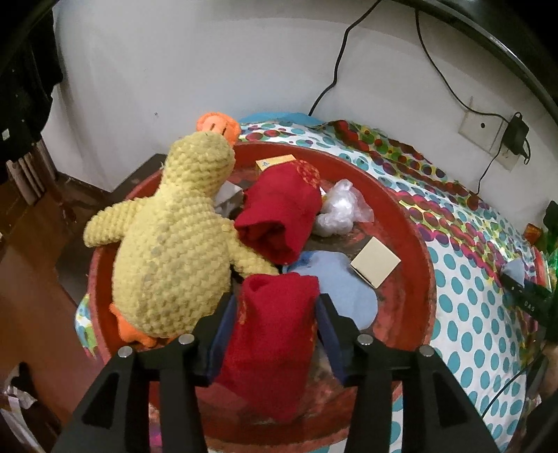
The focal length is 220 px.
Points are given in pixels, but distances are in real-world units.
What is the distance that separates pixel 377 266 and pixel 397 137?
325 mm

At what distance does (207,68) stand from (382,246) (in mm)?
486

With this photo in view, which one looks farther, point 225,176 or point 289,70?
point 289,70

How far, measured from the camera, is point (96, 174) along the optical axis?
0.906 meters

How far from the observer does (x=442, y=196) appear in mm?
297

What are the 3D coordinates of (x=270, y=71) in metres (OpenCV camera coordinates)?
(-0.009, -0.324, 0.316)

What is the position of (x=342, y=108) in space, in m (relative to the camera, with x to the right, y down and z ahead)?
(0.125, -0.245, 0.329)

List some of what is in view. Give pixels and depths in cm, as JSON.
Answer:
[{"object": "red basin", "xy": [423, 251], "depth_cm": 17.3}]

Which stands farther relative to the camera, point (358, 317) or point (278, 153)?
point (278, 153)

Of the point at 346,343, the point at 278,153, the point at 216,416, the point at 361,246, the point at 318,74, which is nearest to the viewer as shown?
the point at 346,343

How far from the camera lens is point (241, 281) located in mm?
182

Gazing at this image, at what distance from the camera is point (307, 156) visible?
0.267m

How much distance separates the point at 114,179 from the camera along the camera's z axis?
0.852 meters

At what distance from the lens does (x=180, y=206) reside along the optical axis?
0.134 m

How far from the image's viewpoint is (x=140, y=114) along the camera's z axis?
48.8 centimetres

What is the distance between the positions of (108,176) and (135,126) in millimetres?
538

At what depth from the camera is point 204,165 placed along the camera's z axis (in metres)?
0.147

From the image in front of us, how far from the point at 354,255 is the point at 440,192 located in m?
0.266
